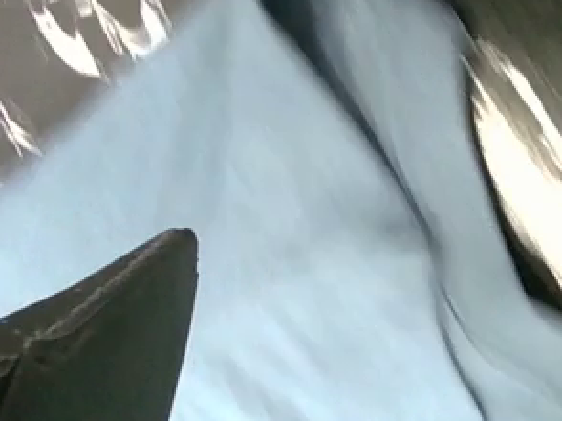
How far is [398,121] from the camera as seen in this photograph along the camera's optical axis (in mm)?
220

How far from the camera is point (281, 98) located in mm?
236

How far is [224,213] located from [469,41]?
0.114 meters

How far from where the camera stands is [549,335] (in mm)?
232

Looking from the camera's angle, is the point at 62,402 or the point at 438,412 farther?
the point at 438,412

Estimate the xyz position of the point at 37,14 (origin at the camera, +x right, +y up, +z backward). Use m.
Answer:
(-0.085, 0.069, -0.273)

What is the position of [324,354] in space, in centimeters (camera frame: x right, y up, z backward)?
(1.7, -5.4, -28.6)

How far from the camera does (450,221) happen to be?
0.750 feet

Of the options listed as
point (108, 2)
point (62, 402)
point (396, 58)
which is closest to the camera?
point (62, 402)

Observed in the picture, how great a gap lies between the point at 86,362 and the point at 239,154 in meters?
0.156

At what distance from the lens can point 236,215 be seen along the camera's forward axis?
27.2 centimetres

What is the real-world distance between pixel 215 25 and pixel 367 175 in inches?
2.64

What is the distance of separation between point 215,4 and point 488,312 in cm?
13.0

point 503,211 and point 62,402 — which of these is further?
point 503,211

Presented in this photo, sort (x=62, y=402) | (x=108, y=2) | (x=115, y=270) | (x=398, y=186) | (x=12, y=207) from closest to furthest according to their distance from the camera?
1. (x=62, y=402)
2. (x=115, y=270)
3. (x=398, y=186)
4. (x=108, y=2)
5. (x=12, y=207)

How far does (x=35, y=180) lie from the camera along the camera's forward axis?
32.0 cm

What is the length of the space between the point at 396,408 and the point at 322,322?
4.3 centimetres

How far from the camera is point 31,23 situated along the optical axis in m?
0.277

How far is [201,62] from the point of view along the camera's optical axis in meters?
0.246

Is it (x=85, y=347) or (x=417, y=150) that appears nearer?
(x=85, y=347)

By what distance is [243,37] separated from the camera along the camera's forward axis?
232 mm

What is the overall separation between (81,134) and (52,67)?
1.05 inches

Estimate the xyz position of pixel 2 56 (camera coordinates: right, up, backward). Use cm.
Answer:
(-10.2, 5.8, -29.2)
